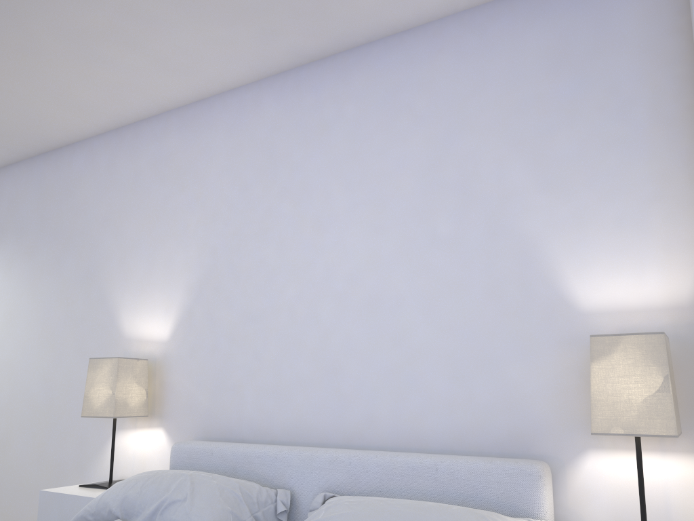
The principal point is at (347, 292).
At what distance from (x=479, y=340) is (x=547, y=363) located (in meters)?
0.25

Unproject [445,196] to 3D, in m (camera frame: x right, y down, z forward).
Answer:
(0.37, -0.37, 2.28)

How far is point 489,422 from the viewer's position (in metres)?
2.06

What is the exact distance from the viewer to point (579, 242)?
200 cm

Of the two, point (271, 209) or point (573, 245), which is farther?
point (271, 209)

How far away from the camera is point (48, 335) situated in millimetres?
3455

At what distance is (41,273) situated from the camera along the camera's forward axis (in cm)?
358

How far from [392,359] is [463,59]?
1.19 m

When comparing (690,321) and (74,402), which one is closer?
(690,321)

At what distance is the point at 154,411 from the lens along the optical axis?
2.92m

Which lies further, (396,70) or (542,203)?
(396,70)

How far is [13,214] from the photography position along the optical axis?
3.84 m

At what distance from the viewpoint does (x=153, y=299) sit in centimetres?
304

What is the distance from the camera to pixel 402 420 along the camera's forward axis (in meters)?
2.23

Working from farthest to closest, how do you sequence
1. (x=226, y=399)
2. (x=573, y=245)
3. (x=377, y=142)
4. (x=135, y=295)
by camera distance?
(x=135, y=295) → (x=226, y=399) → (x=377, y=142) → (x=573, y=245)

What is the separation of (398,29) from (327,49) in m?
0.33

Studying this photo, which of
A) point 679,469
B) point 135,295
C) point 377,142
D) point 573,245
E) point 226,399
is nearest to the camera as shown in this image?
point 679,469

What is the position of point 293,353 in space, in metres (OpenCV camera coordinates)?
(-0.23, 0.25, 2.54)

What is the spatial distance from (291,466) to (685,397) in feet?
4.41

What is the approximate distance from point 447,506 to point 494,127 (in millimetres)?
1342

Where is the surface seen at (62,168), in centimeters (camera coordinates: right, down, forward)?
(-172, -75, 363)

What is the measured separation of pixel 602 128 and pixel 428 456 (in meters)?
1.24

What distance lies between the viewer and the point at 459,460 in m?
1.94
